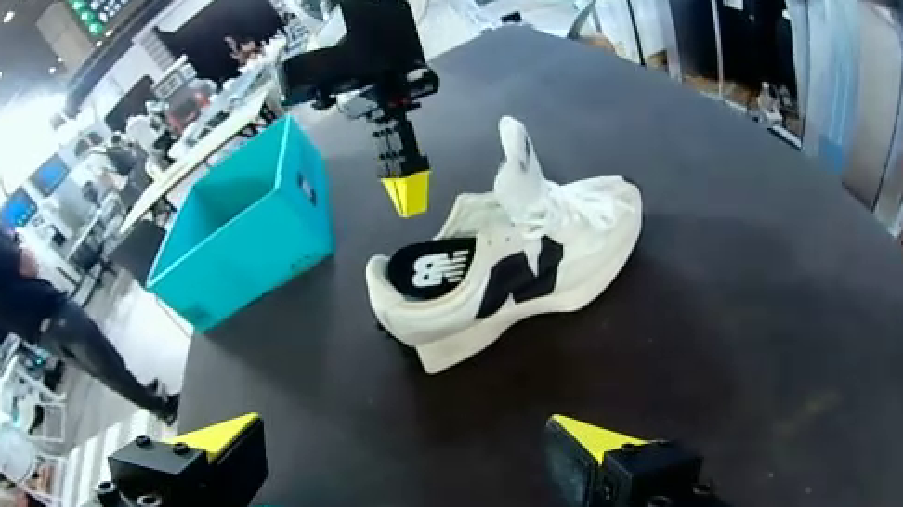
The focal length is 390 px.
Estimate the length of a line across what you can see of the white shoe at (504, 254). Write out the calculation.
True size ≈ 14.1 cm
Edge pixels: (453, 207), (565, 311)
Size in pixels = √((565 - 453)² + (311 - 207)²) = 153 px
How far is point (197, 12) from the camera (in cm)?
457.8
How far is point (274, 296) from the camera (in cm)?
59.8
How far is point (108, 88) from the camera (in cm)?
467.7
